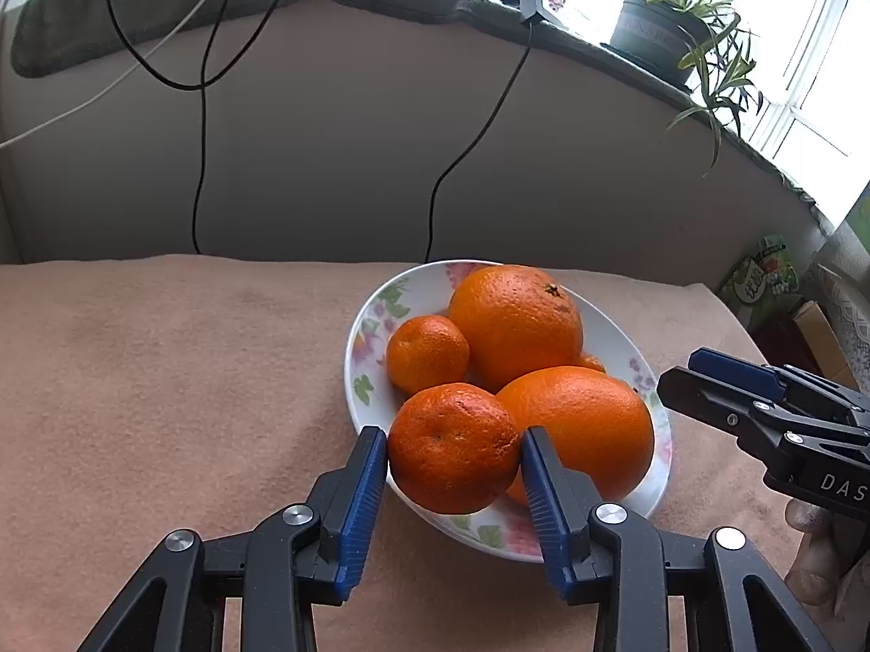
If I drag the potted plant straight away from the mandarin @ <453, 447>, which way does it move in the image, right or left?
(a) left
(b) right
-> b
Hauling the potted plant over to the mandarin @ <453, 447>, which side of the potted plant is the trailing side, right or left?
(a) right
(b) left
-> a
Which would a lidar pulse from the camera bounce back from sooner: the potted plant or the mandarin @ <453, 447>?
(a) the potted plant
(b) the mandarin
-> b
